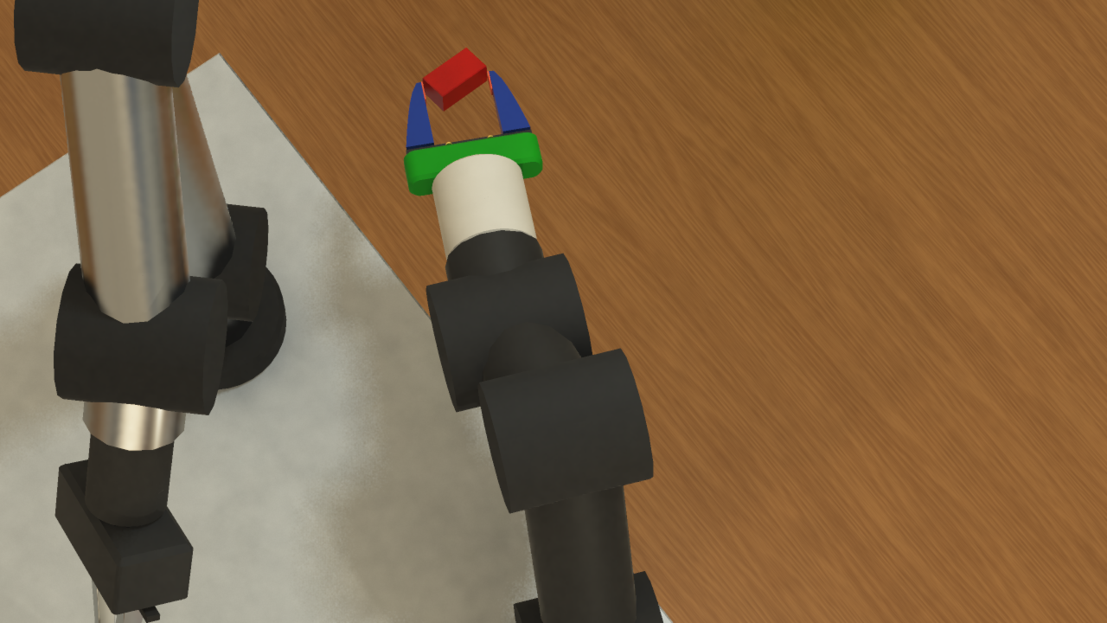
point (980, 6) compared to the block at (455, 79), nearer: the block at (455, 79)
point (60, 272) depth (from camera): 2.5 metres
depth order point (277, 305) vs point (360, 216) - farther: point (360, 216)
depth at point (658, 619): 2.2 metres
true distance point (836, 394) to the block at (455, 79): 1.2 metres
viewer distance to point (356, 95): 3.5 metres
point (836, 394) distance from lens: 3.3 metres
